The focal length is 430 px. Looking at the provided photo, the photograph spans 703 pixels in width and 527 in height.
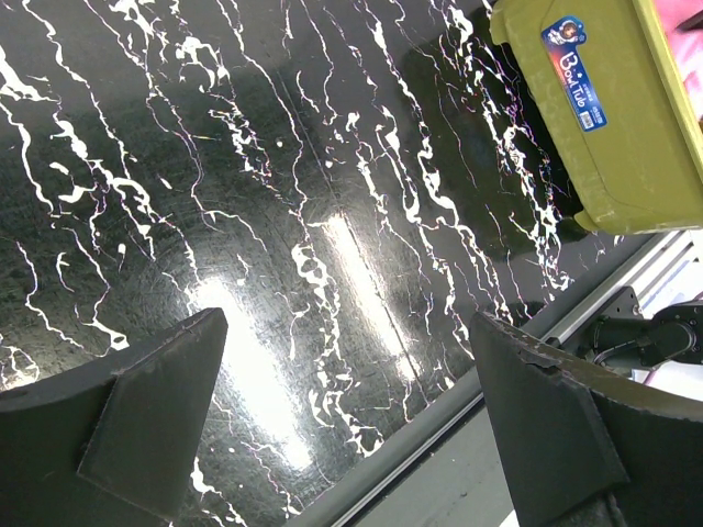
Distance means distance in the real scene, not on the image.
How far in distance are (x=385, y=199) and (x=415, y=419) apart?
8.68 inches

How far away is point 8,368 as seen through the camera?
27.4 cm

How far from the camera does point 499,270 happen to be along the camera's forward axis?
491mm

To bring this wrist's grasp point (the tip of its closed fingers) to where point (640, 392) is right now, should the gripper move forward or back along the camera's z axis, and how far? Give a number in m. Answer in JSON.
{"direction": "back", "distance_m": 0.067}

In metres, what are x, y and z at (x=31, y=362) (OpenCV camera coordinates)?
(-0.213, 0.063, 0.280)

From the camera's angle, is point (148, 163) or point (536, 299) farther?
point (536, 299)

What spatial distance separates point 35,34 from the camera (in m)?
0.296

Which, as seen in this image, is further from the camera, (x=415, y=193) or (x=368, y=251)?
(x=415, y=193)

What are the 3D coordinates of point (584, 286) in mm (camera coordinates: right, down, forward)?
(309, 25, 568)

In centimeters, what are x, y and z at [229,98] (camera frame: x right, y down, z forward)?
(-10.4, -14.2, 35.7)

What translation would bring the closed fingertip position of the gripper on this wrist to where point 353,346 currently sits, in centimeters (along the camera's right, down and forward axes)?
(0.2, 5.3, 24.5)

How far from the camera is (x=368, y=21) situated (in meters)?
0.432

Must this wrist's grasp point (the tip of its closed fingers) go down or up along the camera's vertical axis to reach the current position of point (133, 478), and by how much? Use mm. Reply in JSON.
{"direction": "down", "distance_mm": 25}

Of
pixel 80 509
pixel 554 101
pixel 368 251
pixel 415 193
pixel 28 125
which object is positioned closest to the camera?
pixel 80 509

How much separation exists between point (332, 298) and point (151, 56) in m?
0.244

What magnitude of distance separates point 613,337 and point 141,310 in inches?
20.45

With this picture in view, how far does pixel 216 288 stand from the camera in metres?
0.340

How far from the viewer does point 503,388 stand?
11.9 cm

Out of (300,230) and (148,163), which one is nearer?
(148,163)

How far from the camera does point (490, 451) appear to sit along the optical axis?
459 mm

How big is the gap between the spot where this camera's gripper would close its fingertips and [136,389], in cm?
7.4

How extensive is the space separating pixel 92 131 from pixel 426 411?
0.378 m

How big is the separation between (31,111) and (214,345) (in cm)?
26.8

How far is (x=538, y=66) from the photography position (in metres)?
0.481

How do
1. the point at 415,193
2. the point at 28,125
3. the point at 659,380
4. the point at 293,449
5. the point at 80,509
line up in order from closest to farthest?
the point at 80,509, the point at 28,125, the point at 293,449, the point at 415,193, the point at 659,380

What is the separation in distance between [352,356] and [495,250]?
21.7cm

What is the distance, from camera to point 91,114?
0.308 meters
